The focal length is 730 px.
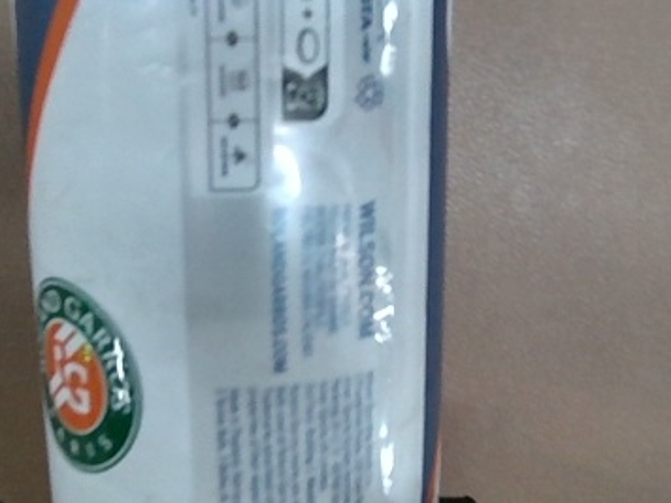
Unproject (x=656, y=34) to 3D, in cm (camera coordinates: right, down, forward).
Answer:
(7.3, -4.9, 17.1)

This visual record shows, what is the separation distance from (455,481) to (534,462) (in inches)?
0.81

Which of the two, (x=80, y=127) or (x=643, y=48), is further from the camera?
(x=643, y=48)

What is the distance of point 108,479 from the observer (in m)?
0.11

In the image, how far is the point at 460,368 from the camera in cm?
18.2

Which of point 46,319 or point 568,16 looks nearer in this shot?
point 46,319

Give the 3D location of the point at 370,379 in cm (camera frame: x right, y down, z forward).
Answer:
(0.5, 1.8, 10.6)

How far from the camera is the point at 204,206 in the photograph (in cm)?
9.5

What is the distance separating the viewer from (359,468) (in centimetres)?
10.7

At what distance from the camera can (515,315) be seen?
0.18 meters

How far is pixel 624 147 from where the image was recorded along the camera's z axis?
0.18 meters

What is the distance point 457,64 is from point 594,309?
68 millimetres

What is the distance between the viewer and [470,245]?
176 millimetres

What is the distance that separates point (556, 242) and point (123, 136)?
11.7 centimetres

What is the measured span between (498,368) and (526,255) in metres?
0.03

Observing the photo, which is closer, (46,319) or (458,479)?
(46,319)

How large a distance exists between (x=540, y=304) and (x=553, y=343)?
11 millimetres

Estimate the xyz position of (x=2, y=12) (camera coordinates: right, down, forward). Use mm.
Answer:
(-72, -52, 152)

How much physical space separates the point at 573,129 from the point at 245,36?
0.344 ft

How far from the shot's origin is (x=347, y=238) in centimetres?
10.0

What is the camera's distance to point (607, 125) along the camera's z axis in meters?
0.17
